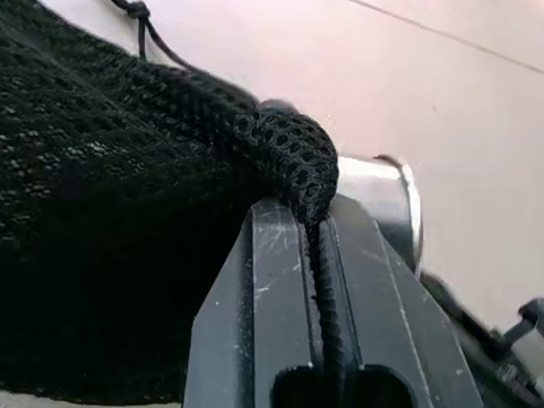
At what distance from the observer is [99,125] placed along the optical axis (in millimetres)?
84

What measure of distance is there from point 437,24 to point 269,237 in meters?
0.343

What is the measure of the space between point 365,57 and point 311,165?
224 millimetres

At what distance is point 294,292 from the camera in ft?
0.210

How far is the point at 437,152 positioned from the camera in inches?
12.25

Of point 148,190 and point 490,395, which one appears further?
point 490,395

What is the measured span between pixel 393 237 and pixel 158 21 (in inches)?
5.56

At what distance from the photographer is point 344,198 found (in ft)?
0.279

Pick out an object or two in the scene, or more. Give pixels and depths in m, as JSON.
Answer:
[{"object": "black drawstring pouch", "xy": [28, 178], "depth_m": 0.075}]

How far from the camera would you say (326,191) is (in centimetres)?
8.1

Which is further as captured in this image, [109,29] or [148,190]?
[109,29]

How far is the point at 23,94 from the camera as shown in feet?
0.254

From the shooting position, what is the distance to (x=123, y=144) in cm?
8.5

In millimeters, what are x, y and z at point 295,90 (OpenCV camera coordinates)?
(11, -54, 242)

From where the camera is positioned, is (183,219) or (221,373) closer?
(221,373)

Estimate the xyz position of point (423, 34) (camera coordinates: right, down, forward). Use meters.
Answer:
(0.101, -0.113, 0.345)

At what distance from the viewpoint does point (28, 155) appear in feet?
0.246

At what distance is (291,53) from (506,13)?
0.318m
